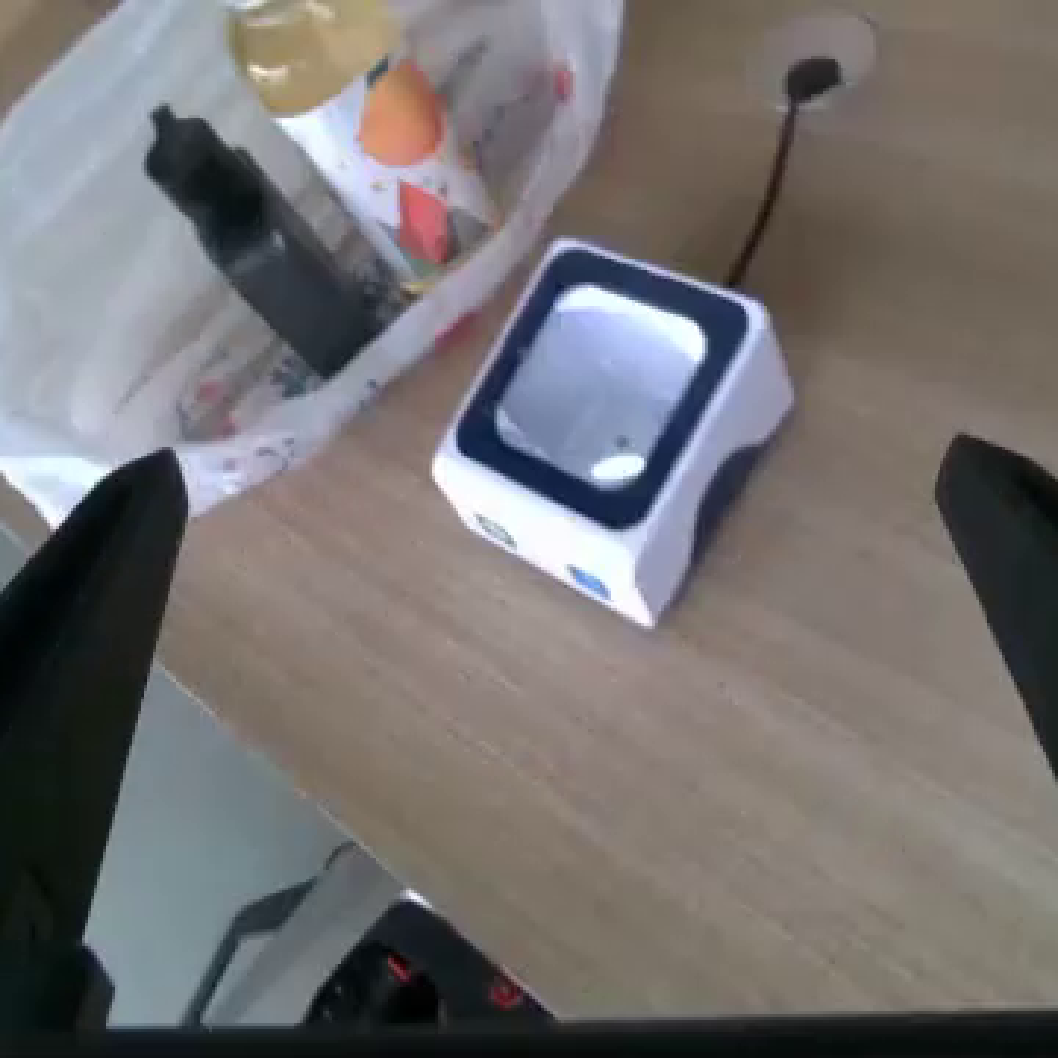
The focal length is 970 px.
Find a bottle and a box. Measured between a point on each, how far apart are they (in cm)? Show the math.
Bottle: at (321, 57), depth ≈ 37.1 cm
Box: at (630, 401), depth ≈ 35.4 cm
Difference in the image plane ≈ 17.9 cm
Depth difference = 37.1 - 35.4 = 1.7 cm
Total distance = √(difference in the image plane² + depth difference²) = √(17.9² + 1.7²) = 18.0 cm
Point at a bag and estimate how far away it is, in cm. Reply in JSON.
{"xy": [113, 357], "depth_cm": 48.7}
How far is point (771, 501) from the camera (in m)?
0.386
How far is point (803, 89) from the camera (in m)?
0.472
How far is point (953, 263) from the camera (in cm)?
40.7
